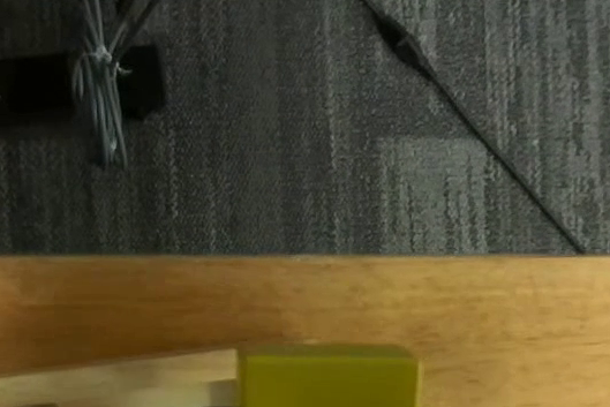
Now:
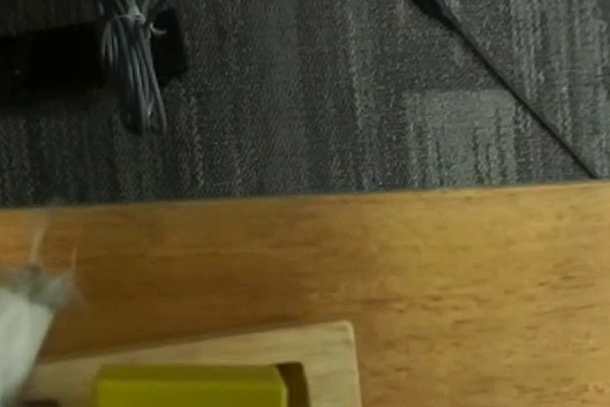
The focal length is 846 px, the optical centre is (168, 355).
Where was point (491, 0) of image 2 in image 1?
[468, 53]
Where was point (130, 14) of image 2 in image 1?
[98, 53]
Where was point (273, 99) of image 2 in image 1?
[251, 136]
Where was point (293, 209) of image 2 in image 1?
[161, 268]
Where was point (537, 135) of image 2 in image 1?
[507, 185]
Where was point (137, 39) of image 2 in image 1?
[103, 78]
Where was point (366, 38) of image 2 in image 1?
[344, 82]
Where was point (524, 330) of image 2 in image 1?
hidden
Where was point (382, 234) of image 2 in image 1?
[244, 295]
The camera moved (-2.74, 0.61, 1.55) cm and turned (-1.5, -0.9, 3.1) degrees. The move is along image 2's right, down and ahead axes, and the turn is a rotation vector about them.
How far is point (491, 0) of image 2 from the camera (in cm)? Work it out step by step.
Same point in image 1: (468, 53)
Lens distortion: small
With the camera's turn undone = (468, 53) rotated by (1.5, 0.9, -3.1) degrees = (468, 10)
Shift in x = 468 - 491 = -23 px
Pixels from centre = 468 - 168 = 300 px
Depth = (focal length * move right - pixels from centre * move ahead) / shift = (846 * (-2.74) - 300 * 1.55) / (-23) = (-2318.04 - 465) / (-23) = -2783.04 / (-23) = 121.0 cm
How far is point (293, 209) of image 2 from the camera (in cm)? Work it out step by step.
Same point in image 1: (161, 268)
Lens distortion: small
With the camera's turn undone = (161, 268) rotated by (1.5, 0.9, -3.1) degrees = (169, 246)
Shift in x = 169 - 293 = -124 px
Pixels from centre = 169 - 168 = 1 px
Depth = (focal length * move right - pixels from centre * move ahead) / shift = (846 * (-2.74) - 1 * 1.55) / (-124) = (-2318.04 - 1.55) / (-124) = -2319.59 / (-124) = 18.7 cm
